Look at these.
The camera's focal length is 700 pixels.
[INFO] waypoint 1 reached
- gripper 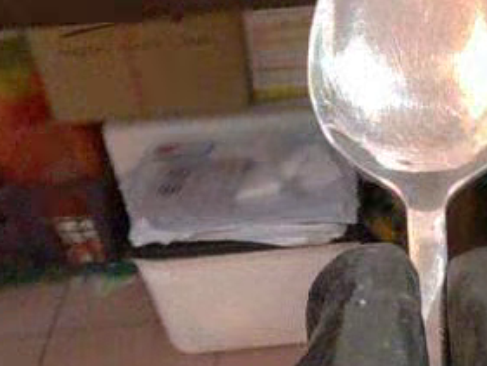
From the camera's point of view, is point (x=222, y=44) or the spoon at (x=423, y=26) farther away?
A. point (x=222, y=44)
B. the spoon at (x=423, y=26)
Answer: A
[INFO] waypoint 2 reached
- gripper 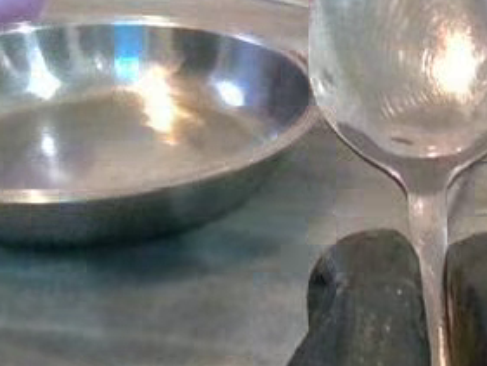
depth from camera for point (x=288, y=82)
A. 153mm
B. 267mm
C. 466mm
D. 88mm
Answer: B
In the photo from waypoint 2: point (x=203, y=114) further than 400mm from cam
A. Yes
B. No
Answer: B
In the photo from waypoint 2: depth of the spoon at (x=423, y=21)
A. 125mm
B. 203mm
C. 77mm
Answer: A
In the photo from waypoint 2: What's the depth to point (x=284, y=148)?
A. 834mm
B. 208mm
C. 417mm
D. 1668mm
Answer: B
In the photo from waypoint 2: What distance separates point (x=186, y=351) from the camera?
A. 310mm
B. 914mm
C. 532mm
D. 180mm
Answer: D
